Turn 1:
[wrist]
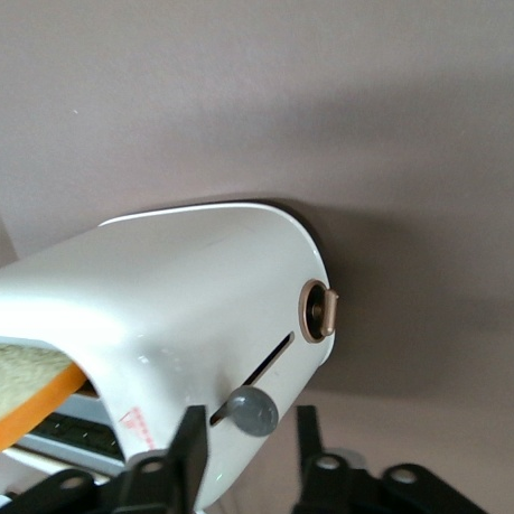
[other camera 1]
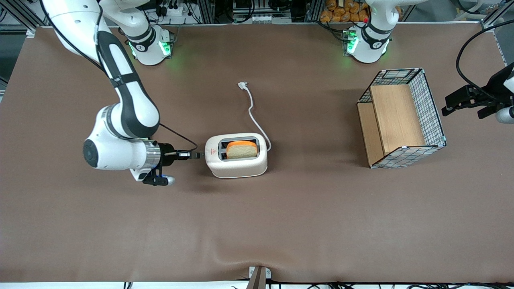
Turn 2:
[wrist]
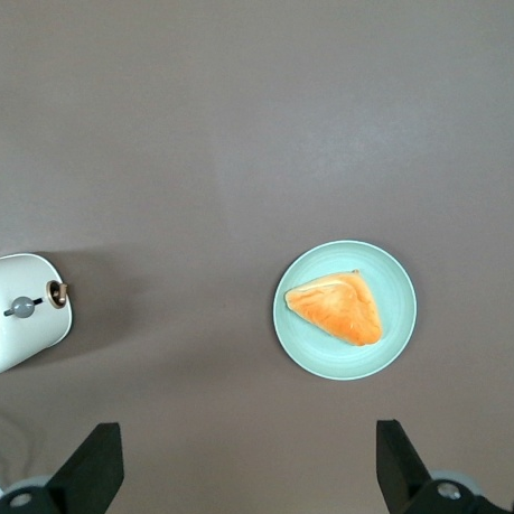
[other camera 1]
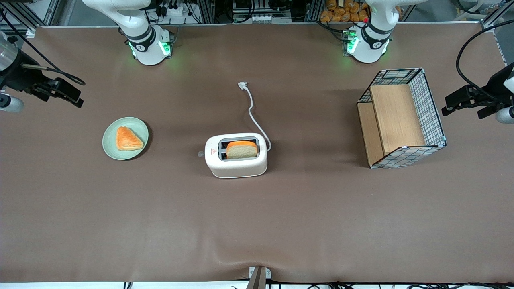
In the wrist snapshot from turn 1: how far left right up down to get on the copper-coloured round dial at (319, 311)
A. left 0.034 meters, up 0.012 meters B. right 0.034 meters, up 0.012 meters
B
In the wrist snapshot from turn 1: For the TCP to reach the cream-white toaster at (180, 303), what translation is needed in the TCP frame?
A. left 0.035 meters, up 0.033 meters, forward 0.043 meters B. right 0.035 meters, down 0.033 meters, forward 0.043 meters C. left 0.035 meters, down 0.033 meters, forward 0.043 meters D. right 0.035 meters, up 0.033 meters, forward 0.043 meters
A
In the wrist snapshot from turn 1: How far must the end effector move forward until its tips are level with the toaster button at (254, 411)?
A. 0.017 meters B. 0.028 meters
B
